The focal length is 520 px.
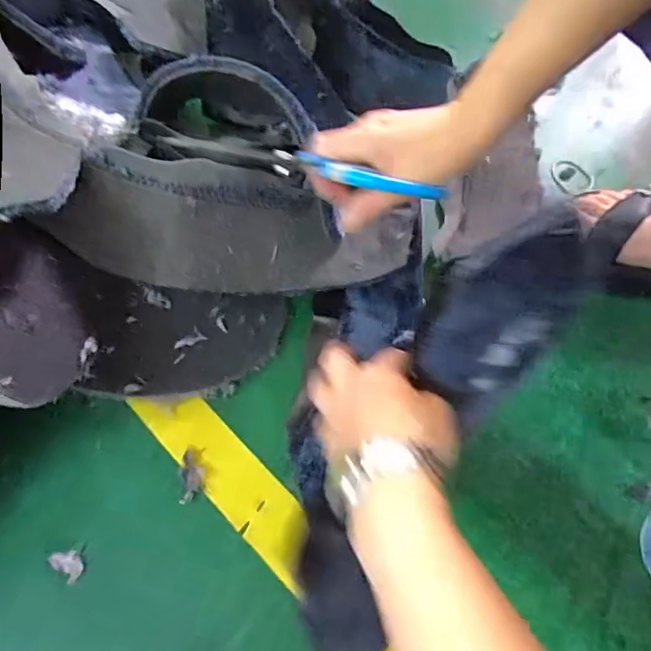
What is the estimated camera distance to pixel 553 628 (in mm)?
384

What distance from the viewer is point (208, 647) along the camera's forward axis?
0.387 meters

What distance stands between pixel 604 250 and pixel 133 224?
41.3cm

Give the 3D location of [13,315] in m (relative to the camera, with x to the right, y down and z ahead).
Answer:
(-0.222, -0.007, 0.372)

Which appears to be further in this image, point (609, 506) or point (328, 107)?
point (328, 107)

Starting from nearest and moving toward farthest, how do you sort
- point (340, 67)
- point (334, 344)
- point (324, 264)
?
1. point (334, 344)
2. point (324, 264)
3. point (340, 67)

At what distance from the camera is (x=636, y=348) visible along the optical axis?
480mm

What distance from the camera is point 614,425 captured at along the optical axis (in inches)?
17.74

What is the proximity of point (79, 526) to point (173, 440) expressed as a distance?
10.4 cm

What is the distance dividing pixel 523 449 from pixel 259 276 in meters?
0.265

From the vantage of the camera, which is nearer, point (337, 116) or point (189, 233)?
point (189, 233)

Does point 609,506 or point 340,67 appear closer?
point 609,506

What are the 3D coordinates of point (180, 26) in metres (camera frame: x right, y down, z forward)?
(-0.165, -0.340, 0.597)

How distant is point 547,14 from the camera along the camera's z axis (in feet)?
0.921

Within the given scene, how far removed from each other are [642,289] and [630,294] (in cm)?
1.1

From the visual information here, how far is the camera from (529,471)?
435 millimetres

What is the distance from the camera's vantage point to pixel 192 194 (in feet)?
1.349

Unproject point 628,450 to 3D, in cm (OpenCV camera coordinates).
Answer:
(25.5, 10.5, 44.2)

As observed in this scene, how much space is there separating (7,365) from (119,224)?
0.445 ft

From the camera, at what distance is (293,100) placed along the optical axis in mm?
423

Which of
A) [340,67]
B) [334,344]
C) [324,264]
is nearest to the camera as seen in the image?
[334,344]

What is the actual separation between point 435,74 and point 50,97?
37.1cm

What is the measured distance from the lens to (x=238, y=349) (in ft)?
1.507
